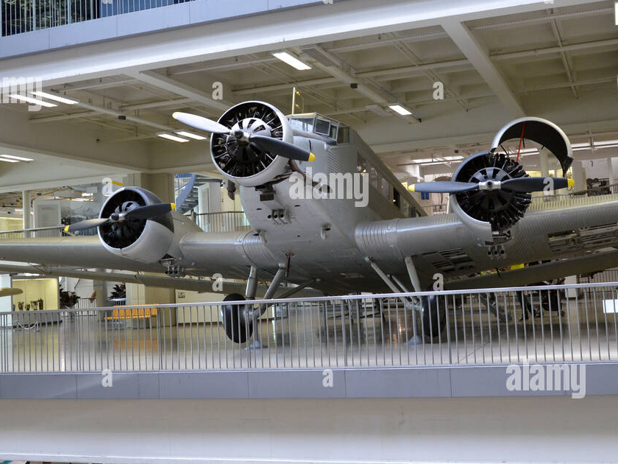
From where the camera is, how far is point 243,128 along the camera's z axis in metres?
11.7

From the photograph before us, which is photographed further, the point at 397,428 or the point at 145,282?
the point at 145,282

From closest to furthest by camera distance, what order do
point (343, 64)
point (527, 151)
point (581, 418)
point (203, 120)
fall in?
point (581, 418) → point (203, 120) → point (343, 64) → point (527, 151)

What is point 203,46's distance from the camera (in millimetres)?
13836

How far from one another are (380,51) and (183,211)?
15934 millimetres

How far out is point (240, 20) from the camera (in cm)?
1350

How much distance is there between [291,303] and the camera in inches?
438

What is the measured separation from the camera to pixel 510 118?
65.3ft

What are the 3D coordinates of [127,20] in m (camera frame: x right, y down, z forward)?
(-3.95, -4.61, 14.25)

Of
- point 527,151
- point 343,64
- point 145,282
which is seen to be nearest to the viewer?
point 343,64

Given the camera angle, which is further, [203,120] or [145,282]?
[145,282]

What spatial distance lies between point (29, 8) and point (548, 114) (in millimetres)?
14738

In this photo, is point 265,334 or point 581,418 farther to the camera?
point 265,334

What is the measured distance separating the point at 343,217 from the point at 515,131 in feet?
12.0

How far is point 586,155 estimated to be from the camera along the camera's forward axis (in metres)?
27.4

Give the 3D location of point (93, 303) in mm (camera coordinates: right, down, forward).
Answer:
(-10138, 3363, 31007)

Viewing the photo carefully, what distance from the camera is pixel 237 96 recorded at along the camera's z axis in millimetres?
19014

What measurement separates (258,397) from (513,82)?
490 inches

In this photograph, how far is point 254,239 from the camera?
13.9 metres

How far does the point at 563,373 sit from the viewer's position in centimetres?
876

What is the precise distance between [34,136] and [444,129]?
12855mm

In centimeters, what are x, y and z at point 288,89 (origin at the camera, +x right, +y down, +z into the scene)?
(-61, -416, 1897)

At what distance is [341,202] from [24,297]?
22.7 m
